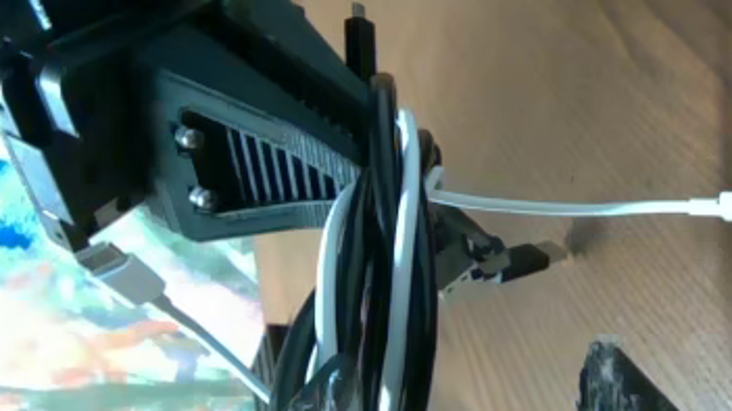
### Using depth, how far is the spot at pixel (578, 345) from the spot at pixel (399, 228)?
17.5 centimetres.

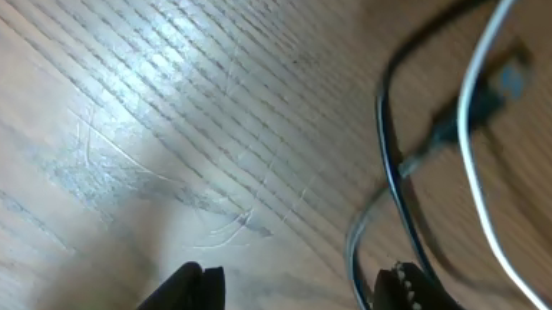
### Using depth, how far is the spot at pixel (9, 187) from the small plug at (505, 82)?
22.0 centimetres.

